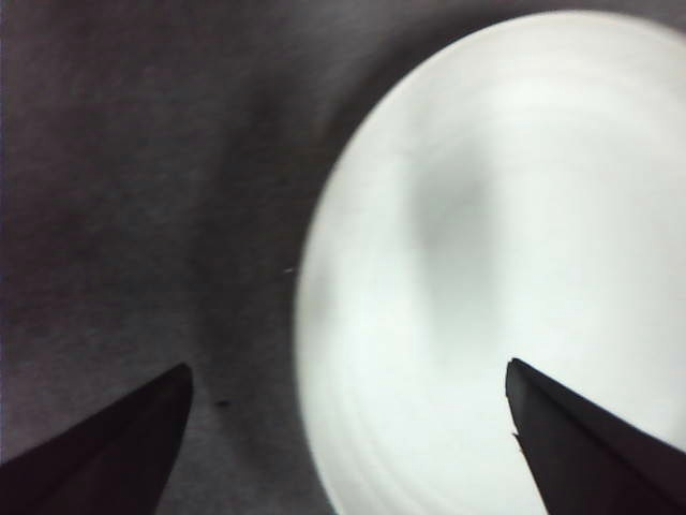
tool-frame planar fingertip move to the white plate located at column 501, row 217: right 0.053 metres and up 0.023 metres
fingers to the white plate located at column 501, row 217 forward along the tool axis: 0.065 metres
